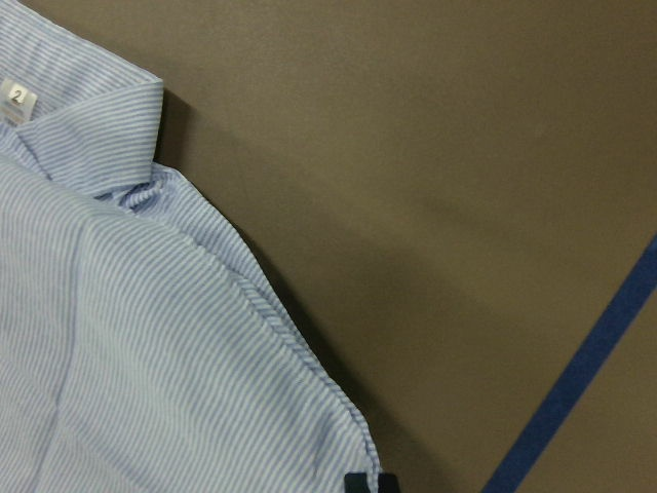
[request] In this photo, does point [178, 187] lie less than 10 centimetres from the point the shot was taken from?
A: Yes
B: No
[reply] B
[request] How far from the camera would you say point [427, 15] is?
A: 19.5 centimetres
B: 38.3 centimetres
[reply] A
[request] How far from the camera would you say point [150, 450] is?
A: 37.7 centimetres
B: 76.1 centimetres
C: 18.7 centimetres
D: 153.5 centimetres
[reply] C
